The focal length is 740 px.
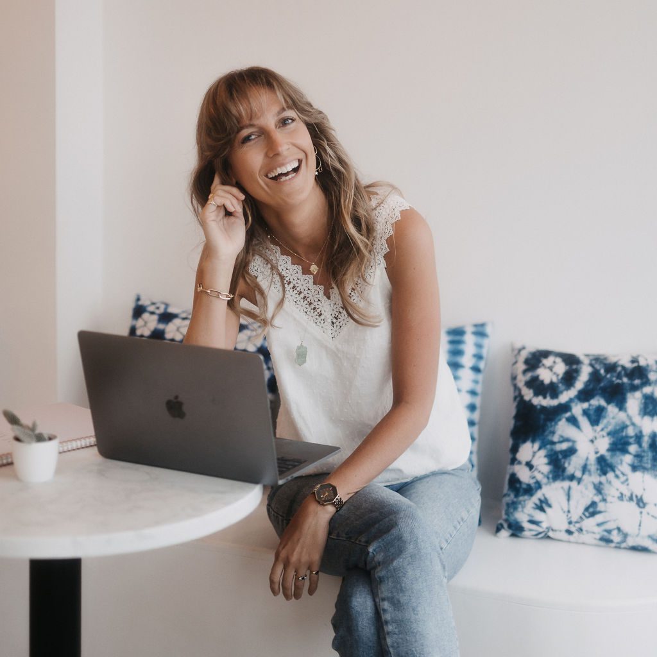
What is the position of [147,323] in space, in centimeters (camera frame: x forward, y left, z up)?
(230, 56, 2)

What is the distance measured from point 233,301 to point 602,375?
0.90m

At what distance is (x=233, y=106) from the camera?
144cm

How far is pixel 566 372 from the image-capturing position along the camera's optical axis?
183 cm

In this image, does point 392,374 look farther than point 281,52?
No

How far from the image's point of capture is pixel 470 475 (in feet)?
5.38

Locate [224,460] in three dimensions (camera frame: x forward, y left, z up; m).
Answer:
(1.06, 0.15, -0.19)

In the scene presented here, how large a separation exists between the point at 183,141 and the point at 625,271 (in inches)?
55.1

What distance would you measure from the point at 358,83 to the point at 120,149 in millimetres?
859

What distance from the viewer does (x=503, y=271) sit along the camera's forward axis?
2.02 m

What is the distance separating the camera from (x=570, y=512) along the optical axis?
66.8 inches

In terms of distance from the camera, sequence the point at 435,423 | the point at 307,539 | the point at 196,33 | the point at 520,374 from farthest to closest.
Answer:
1. the point at 196,33
2. the point at 520,374
3. the point at 435,423
4. the point at 307,539

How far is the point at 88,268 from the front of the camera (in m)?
2.49

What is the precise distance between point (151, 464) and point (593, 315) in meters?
1.29

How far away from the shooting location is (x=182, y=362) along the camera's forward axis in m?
1.02

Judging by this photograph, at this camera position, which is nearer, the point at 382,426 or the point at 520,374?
the point at 382,426

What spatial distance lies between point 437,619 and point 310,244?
82 cm

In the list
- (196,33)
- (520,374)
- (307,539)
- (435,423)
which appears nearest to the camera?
(307,539)

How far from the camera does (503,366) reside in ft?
6.71

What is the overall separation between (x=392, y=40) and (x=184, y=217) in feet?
2.81

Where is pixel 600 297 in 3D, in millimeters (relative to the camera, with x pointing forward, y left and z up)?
(1941, -714, 82)

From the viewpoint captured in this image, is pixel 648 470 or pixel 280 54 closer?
pixel 648 470

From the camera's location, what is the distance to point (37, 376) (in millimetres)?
2469
